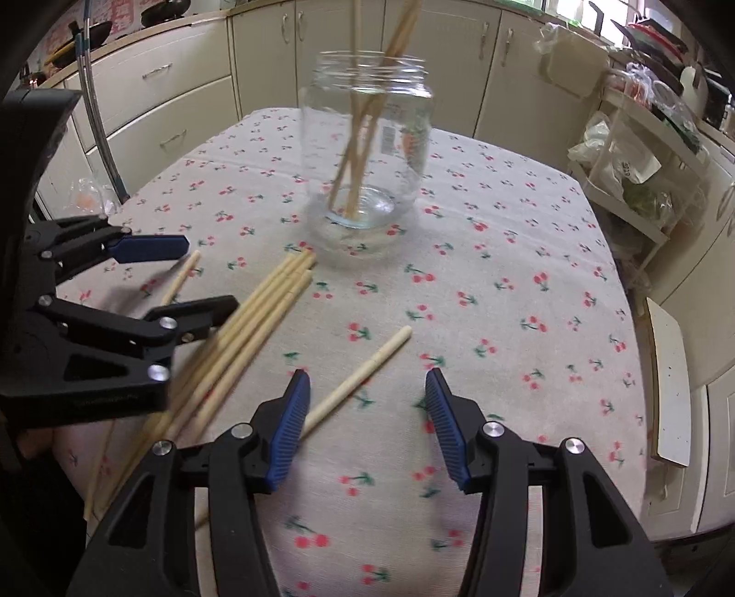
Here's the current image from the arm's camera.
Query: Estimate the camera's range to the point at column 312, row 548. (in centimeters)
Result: around 8.2 centimeters
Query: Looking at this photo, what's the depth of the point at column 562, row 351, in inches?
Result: around 5.7 inches
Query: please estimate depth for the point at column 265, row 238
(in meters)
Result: around 0.186 meters
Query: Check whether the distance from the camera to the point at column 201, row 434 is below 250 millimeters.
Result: yes
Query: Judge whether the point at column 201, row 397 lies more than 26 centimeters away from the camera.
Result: no
